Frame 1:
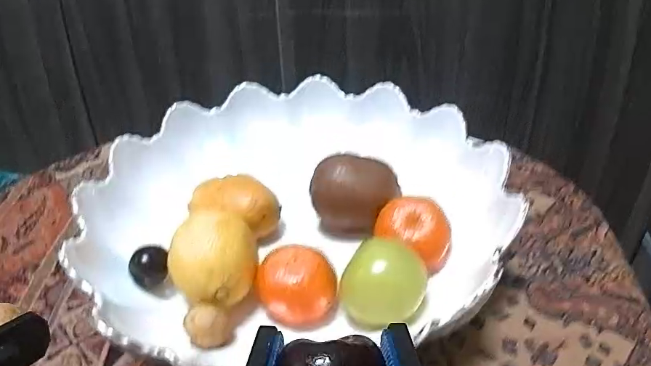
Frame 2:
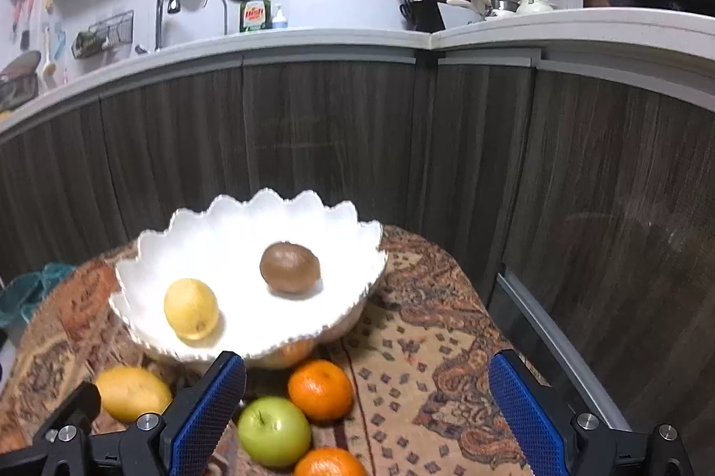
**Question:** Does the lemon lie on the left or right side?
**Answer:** Left.

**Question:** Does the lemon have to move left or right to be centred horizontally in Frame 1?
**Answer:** Right.

